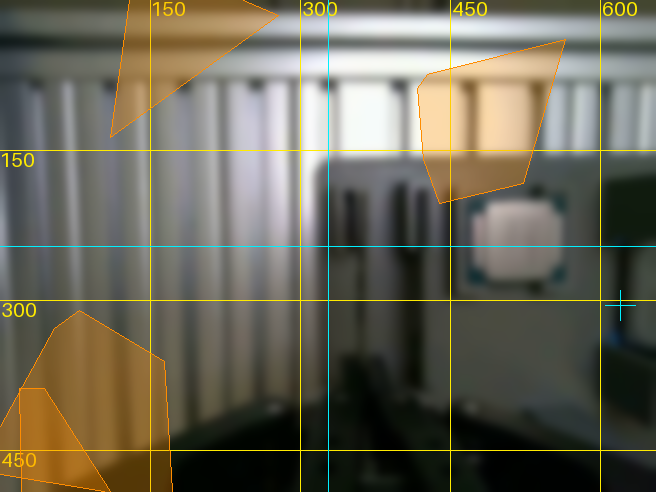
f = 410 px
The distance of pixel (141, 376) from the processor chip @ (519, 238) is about 8.7 inches.
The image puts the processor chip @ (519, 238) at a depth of 8.3 inches.
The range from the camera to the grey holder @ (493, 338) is 8.9 inches.
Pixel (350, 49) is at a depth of 8.8 inches.
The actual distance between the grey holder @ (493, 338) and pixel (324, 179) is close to 5.1 inches.
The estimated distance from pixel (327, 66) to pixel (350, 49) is 0.6 inches.
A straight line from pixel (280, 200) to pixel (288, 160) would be 0.9 inches long.
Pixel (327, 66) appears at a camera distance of 8.8 inches.
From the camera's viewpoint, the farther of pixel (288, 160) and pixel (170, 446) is pixel (288, 160).
